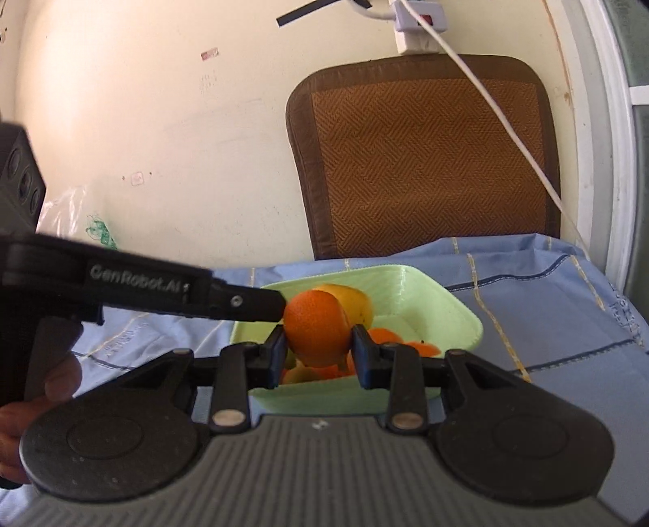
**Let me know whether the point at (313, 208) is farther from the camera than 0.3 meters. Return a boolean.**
True

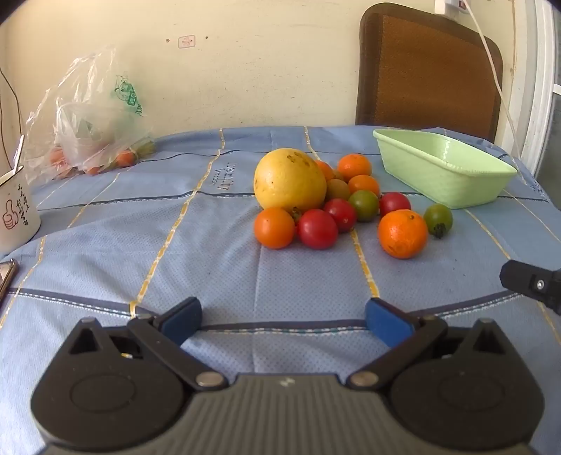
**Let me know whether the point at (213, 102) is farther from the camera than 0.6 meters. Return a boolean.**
False

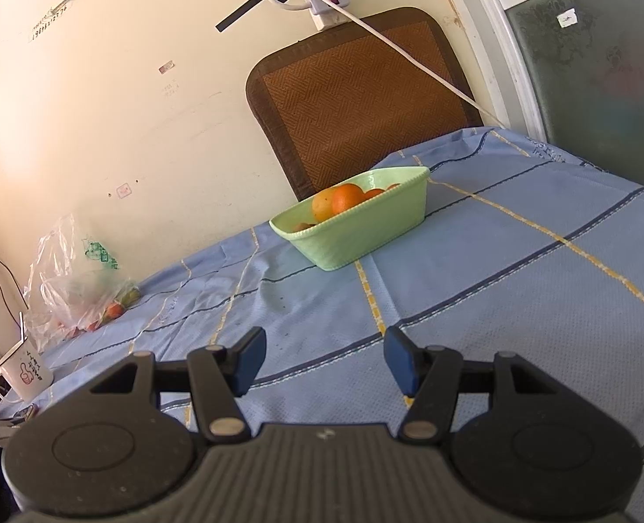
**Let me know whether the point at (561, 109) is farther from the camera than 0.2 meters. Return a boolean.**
True

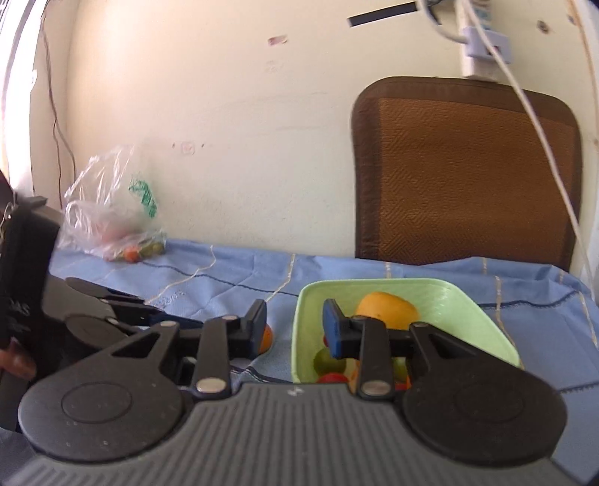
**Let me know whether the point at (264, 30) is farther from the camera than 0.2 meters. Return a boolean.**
True

